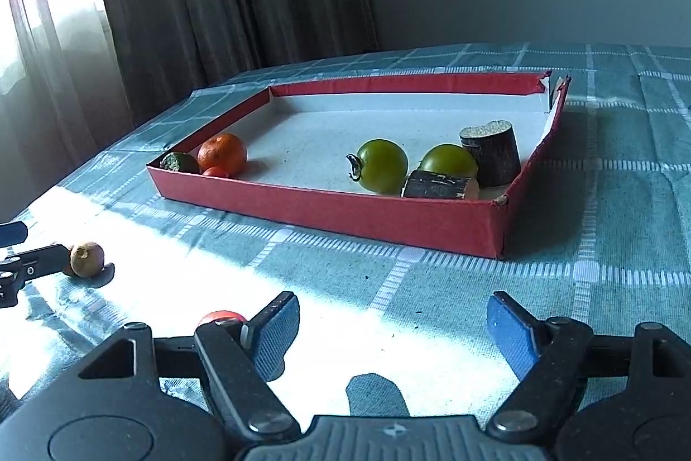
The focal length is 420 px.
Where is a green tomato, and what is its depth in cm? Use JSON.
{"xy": [378, 163], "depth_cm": 25.7}
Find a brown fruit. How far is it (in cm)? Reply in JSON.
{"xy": [86, 256], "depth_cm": 24.8}
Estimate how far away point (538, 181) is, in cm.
25.3
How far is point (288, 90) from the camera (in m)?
0.450
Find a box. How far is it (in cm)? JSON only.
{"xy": [301, 130], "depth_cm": 40.3}
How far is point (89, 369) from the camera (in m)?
0.063
